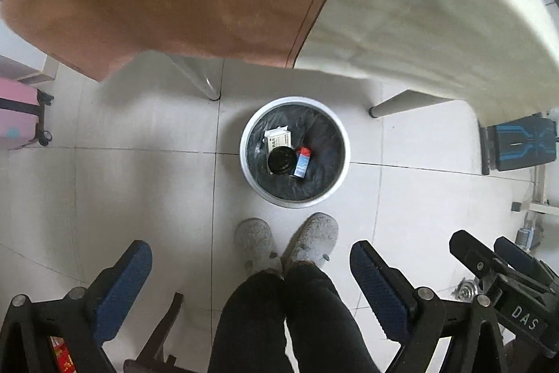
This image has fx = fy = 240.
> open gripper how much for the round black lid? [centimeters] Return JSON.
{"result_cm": 8.6}
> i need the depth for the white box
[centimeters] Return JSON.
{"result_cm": 69.0}
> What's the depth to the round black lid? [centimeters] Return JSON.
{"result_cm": 70.1}
